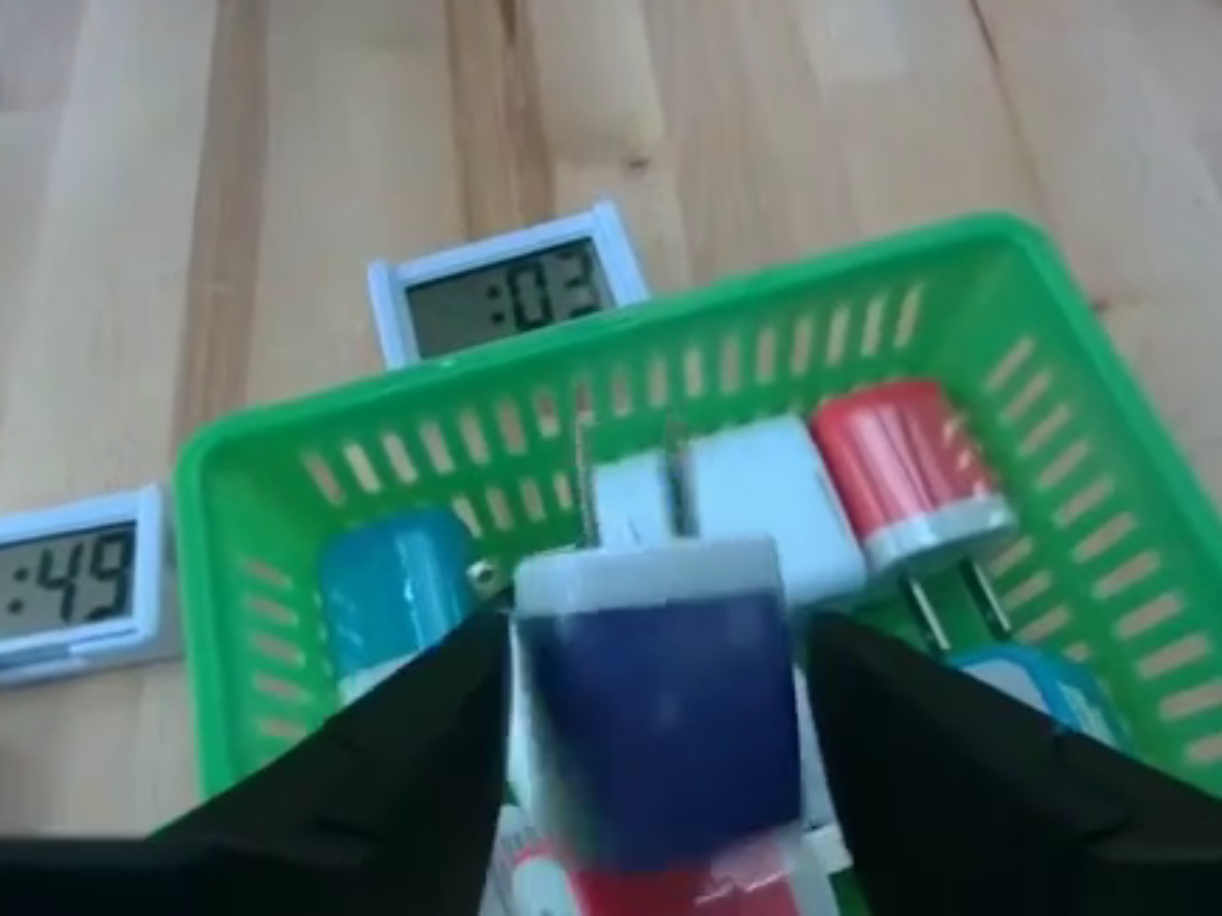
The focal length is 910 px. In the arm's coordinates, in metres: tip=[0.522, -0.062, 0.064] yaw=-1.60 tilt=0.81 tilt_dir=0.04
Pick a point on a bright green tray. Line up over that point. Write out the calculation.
Bright green tray: at (605, 352)
Where the gripper would land: (668, 645)
Offset right in the picture ≈ -0.008 m
Offset up in the picture ≈ 0.059 m
Picture right, in the arm's axes = (cos(yaw), sin(yaw)) = (cos(-1.60), sin(-1.60)) = (-0.029, -1.000)
Picture up, in the arm's axes = (-sin(yaw), cos(yaw)) = (1.000, -0.029)
Move = offset right × picture right + offset up × picture up = -0.008 × (-0.029, -1.000) + 0.059 × (1.000, -0.029) = (0.059, 0.006) m
New position = tip + move = (0.522, -0.062) + (0.059, 0.006) = (0.581, -0.056) m
Distance to move = √(0.059² + 0.006²) = 0.059 m
Already lined up (within 0.02 m)? 0.059 ≥ 0.02, so no
